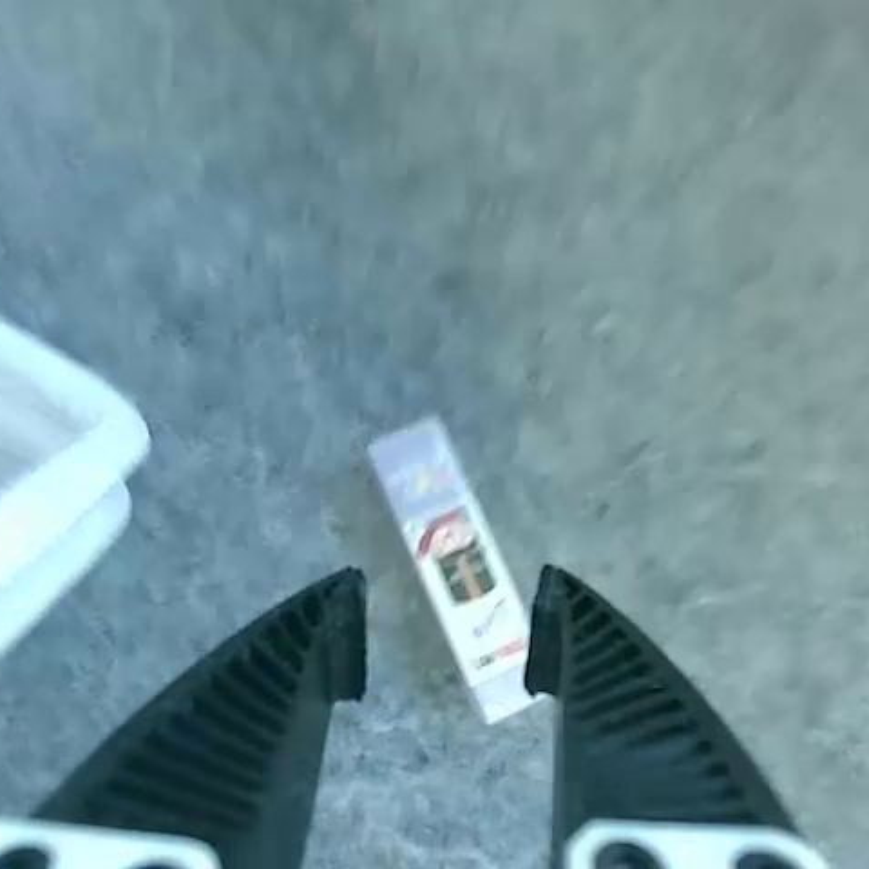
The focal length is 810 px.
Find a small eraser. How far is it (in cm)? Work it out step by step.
Position in the image: (462, 569)
Edges: (400, 429), (523, 707)
Span in pixels = sqrt((523 - 400)**2 + (707 - 429)**2) = 304 px
Real span ~ 5.9 cm
Depth = focal length * real span / span in pixels = 810 * 5.9 / 304 = 15.7 cm
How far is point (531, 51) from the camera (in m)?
0.199
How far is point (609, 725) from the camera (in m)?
0.093
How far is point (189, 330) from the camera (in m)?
0.174
